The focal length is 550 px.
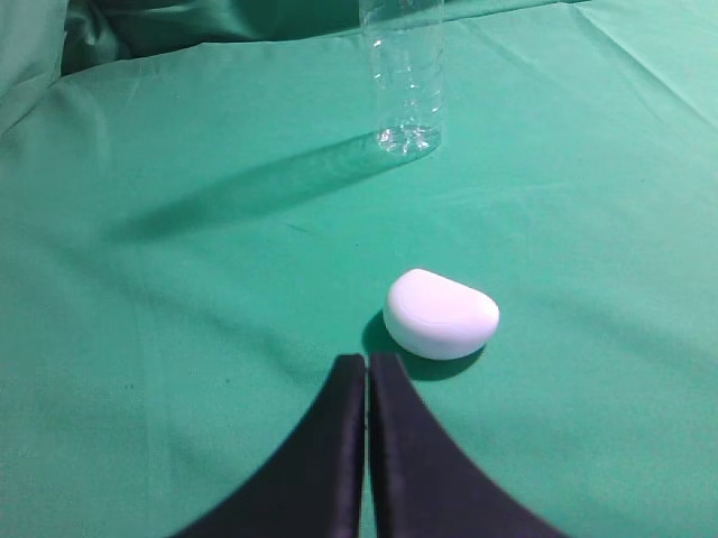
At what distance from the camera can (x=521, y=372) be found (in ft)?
0.90

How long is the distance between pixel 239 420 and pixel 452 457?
224 millimetres

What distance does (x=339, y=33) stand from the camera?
631 mm

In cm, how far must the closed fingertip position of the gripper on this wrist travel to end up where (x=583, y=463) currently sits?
16.1

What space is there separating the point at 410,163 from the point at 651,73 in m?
0.23

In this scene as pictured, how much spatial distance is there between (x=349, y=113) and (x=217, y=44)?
0.25m

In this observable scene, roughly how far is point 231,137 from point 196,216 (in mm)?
113

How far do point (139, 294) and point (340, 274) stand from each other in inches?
5.27

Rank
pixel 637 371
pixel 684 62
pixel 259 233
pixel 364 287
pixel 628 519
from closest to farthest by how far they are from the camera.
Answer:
1. pixel 628 519
2. pixel 637 371
3. pixel 364 287
4. pixel 259 233
5. pixel 684 62

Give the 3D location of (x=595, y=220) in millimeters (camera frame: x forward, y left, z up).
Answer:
(346, -147, 19)

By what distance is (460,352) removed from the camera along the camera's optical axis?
272 mm

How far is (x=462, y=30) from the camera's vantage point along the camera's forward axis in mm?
587

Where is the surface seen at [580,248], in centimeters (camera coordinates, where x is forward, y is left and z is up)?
(33.0, -13.2, 0.1)

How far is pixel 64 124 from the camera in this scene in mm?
556

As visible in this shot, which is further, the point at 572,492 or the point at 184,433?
the point at 184,433

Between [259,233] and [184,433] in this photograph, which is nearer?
[184,433]

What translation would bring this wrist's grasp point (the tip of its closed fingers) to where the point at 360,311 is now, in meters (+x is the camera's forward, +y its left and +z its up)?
(0.203, 0.001, -0.004)

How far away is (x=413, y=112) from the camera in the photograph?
423 mm

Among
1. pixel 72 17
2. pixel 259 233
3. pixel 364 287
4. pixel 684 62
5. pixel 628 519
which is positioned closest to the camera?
pixel 628 519

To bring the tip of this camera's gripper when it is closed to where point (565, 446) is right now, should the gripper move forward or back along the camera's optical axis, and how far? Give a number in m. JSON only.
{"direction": "forward", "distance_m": 0.124}

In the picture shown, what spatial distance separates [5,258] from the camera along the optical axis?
1.346 feet

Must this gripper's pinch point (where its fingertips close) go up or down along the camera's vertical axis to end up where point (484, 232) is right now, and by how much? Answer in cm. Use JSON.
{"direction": "up", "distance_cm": 4.3}

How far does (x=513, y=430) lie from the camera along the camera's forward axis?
254 millimetres

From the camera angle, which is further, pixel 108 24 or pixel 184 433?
pixel 108 24

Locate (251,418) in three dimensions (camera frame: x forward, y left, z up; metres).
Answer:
(0.282, 0.055, -0.086)

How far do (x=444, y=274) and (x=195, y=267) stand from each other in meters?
0.17

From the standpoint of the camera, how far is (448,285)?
0.937 feet
